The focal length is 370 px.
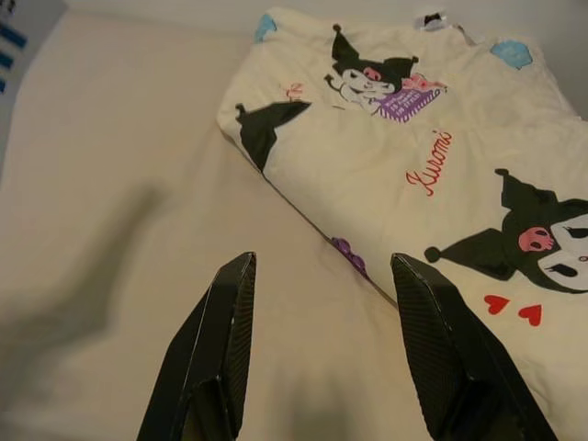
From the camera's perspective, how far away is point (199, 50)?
798 mm

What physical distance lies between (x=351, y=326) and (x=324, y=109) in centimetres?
30.2

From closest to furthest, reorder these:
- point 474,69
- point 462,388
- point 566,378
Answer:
point 462,388 < point 566,378 < point 474,69

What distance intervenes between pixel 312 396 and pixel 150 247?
0.890 feet

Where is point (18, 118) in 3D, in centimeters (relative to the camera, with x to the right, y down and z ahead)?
(-44.6, -16.3, 60.2)

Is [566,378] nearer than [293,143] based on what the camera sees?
Yes

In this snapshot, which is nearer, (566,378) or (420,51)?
(566,378)

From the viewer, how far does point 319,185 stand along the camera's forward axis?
50.4 cm

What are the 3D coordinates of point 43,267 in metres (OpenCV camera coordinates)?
(-0.302, 0.058, 0.449)

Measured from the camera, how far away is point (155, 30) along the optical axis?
0.843m

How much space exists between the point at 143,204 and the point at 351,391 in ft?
1.198

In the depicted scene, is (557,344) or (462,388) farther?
(557,344)

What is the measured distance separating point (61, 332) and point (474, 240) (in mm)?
480

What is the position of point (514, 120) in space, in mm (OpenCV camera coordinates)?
(370, -166, 623)

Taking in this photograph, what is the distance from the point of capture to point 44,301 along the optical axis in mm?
425

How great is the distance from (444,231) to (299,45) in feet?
1.622

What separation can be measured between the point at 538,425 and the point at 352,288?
43.9 centimetres

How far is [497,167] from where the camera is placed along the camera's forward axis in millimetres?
528

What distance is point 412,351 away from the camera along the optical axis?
96 millimetres

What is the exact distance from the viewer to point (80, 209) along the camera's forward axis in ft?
1.658

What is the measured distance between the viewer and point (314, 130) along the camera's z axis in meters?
0.521

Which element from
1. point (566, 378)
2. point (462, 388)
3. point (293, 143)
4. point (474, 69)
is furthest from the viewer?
point (474, 69)

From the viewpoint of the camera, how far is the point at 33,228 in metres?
0.479
